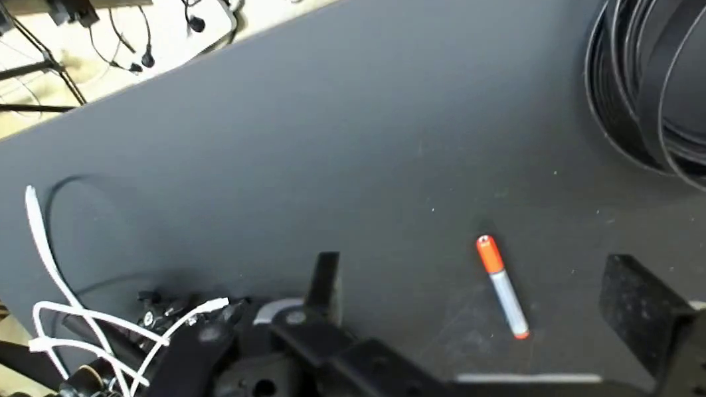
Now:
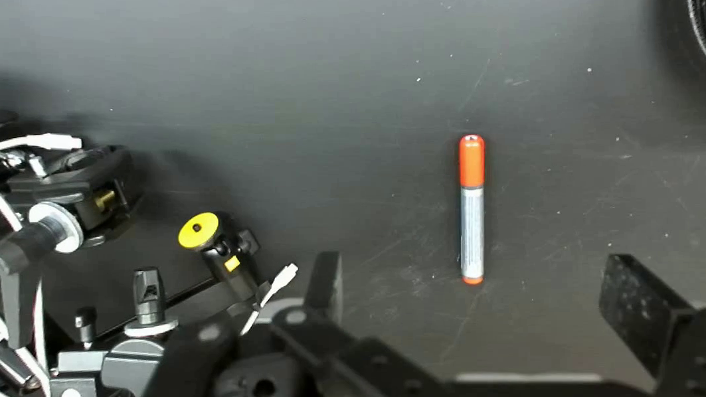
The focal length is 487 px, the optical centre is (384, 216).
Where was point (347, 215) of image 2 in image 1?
[413, 307]
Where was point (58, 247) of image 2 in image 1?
hidden
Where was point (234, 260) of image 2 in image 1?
hidden
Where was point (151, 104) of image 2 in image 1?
[264, 267]
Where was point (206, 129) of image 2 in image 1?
[302, 273]
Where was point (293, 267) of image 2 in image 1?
hidden
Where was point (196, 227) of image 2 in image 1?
hidden
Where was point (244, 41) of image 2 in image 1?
[311, 216]
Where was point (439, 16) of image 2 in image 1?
[433, 168]
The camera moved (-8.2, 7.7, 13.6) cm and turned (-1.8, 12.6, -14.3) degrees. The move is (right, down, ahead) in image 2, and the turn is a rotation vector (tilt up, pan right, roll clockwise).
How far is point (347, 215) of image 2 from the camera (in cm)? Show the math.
In image 1: (413, 307)
Lens distortion: small
With the camera's turn undone = (413, 307) rotated by (1.8, -12.6, 14.3) degrees = (285, 284)
Parallax in y = 284 - 215 = 69 px
Pixels from centre = 284 - 216 = 68 px
Depth = (focal length × move down - pixels from centre × move ahead) / parallax = (487 × 7.7 - 68 × 13.6) / 69 = (3749.9 - 924.8) / 69 = 2825.1 / 69 = 40.9 cm
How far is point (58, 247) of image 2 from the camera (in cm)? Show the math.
In image 1: hidden, so can't triangulate
Depth ≈ 32.7 cm
